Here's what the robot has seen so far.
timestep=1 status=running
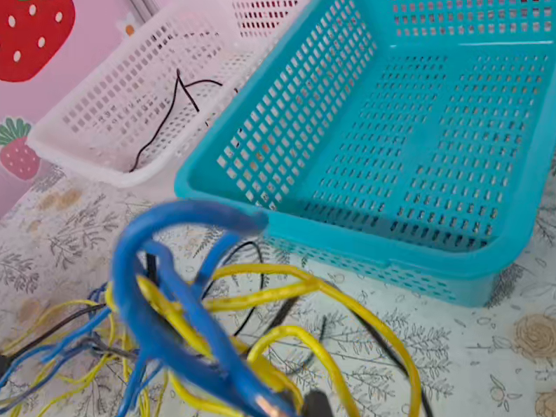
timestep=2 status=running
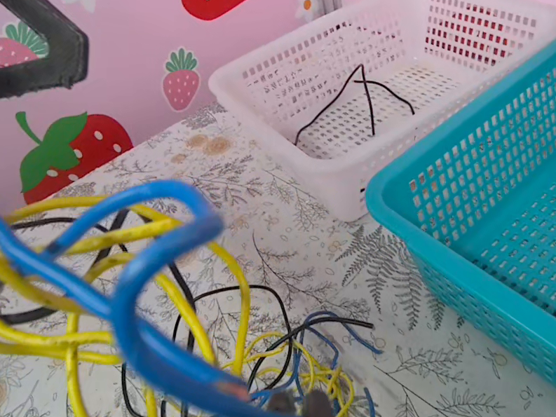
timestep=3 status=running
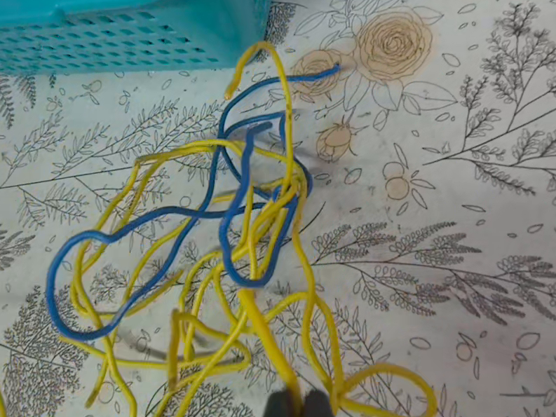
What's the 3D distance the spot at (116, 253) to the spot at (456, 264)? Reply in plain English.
That's roughly 6.7 inches.

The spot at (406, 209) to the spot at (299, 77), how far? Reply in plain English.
The distance is about 3.4 inches.

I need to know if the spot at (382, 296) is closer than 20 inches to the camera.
Yep

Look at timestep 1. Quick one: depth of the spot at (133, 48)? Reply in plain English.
It's 24.5 inches away.

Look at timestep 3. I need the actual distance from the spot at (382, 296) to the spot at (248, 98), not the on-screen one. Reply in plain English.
Somewhere around 4.7 inches.

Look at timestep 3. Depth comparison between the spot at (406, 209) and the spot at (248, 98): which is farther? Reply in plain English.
The farther one is the spot at (248, 98).

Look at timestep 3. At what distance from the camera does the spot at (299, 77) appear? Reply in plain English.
I'd estimate 9.5 inches.

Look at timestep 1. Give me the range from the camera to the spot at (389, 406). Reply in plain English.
The depth is 12.3 inches.

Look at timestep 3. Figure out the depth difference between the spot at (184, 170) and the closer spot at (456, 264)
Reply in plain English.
Around 2.4 inches, I think.

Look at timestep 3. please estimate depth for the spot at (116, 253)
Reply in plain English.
Estimated at 10.1 inches.

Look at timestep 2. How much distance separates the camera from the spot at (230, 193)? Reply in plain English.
Maybe 22.2 inches.

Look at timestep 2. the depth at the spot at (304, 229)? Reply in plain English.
Its depth is about 19.3 inches.

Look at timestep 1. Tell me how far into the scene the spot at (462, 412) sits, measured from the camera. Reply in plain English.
11.5 inches, roughly.

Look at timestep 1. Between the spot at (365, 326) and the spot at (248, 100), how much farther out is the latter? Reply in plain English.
Depth difference is 2.6 inches.

